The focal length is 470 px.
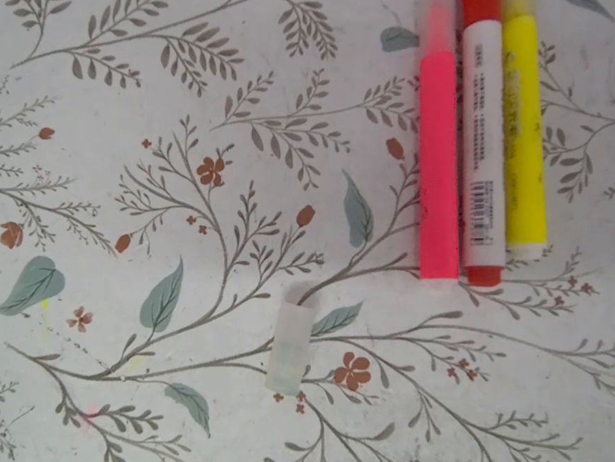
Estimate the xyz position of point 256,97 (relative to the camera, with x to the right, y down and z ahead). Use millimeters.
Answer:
(-25, -58, 222)

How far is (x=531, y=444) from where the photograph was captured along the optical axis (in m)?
0.21

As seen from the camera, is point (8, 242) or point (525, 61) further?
point (525, 61)

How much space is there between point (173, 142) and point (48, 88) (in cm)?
6.5

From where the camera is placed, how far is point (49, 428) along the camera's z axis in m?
0.19

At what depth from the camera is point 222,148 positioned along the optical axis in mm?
217

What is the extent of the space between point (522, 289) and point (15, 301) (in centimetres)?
22.9

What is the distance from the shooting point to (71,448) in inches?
7.60

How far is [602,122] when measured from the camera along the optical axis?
23.7 centimetres

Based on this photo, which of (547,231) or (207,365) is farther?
(547,231)

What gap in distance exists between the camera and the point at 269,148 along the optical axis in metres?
0.22

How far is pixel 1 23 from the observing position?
0.702 feet

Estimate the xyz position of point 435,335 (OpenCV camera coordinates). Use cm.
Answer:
(5.5, 4.4, 21.7)

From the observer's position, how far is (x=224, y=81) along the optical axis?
22.1 cm

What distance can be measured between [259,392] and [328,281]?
5.6 centimetres

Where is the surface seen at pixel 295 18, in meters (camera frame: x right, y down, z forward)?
(-0.008, -0.093, 0.229)

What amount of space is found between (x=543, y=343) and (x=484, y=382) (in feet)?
0.10

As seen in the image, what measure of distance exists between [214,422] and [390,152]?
13.9 cm

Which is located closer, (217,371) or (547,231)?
(217,371)

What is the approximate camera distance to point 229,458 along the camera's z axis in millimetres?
200

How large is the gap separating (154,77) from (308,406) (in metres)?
0.16
